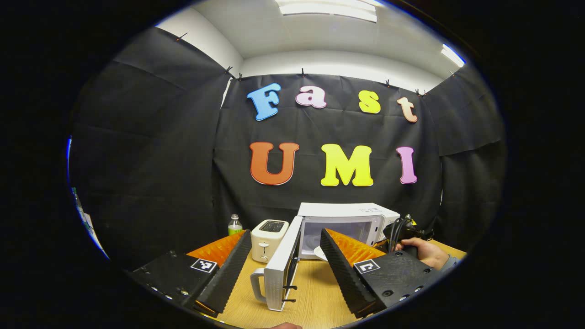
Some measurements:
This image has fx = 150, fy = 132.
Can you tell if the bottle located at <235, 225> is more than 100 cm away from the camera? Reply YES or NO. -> NO
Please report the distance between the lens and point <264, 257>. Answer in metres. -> 0.427 m
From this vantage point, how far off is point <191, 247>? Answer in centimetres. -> 63.3 cm
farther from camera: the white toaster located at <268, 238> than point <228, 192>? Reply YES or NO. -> NO
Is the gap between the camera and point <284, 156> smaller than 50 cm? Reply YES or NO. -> NO
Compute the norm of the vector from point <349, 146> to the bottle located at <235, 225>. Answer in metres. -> 0.796 m
